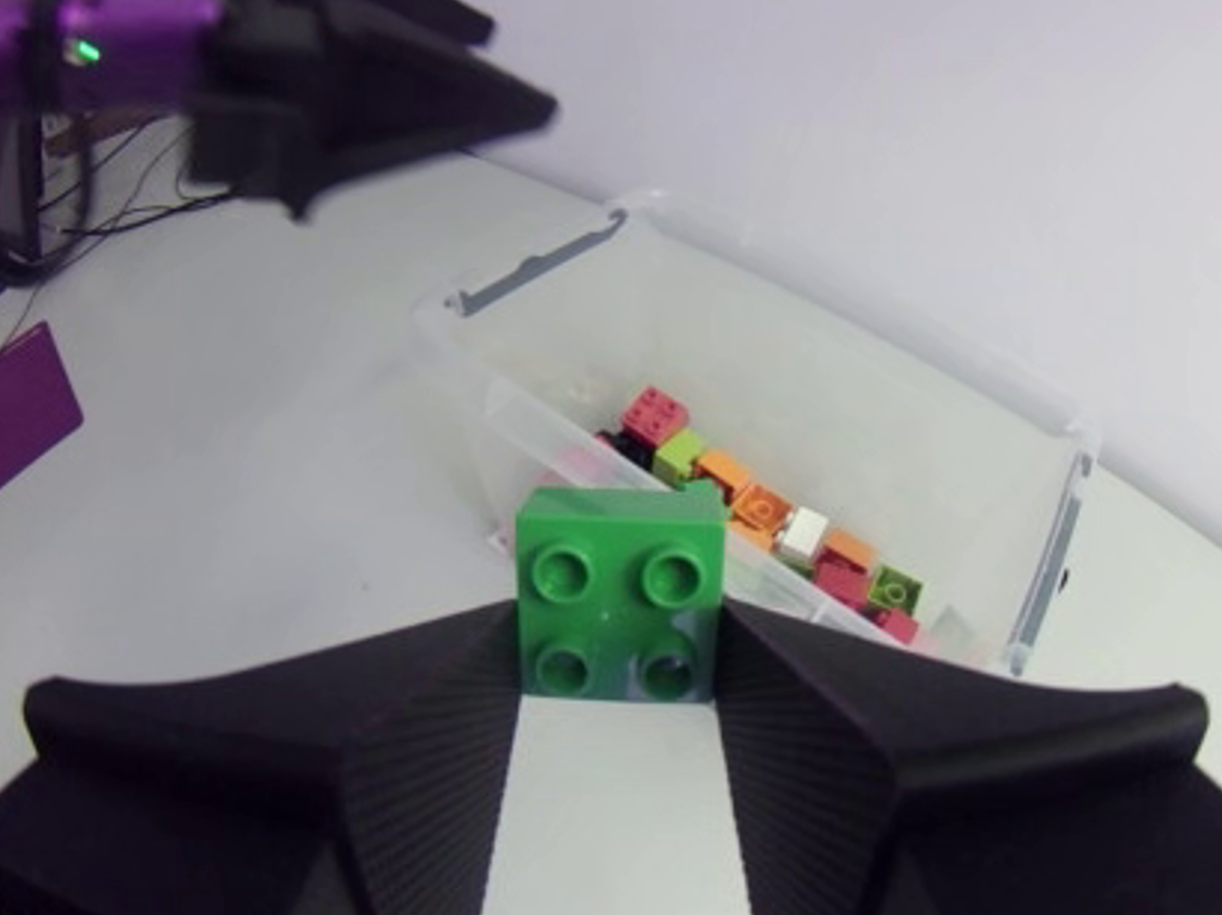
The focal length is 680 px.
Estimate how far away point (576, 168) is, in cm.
72.9
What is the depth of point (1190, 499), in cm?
44.9
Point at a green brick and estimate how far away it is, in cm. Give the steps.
Pixel: (615, 546)
Edge pixels: (517, 594), (719, 594)
Size in pixels = 719 - 517 = 202 px
Physical size: about 3.0 cm
Distance from the camera = focal length * physical size / size in pixels = 680 * 3.0 / 202 = 10.1 cm
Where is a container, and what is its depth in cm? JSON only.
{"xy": [907, 436], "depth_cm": 33.9}
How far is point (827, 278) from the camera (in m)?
0.337
